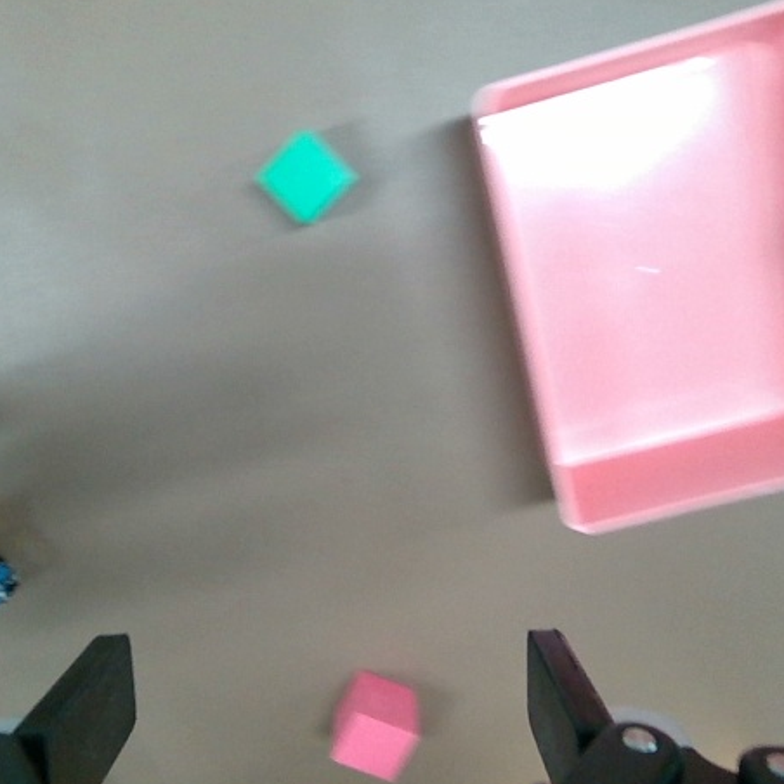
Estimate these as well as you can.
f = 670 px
Question for the scene: gripper goes 0.2 meters ahead in its facing direction — is the tray @ (684, 481) still beyond it? (Y/N) -> Y.
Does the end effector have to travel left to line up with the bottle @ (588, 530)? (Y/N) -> The camera can't see the bottle from here.
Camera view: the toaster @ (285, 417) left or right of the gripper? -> This image doesn't seem to have a toaster in it.
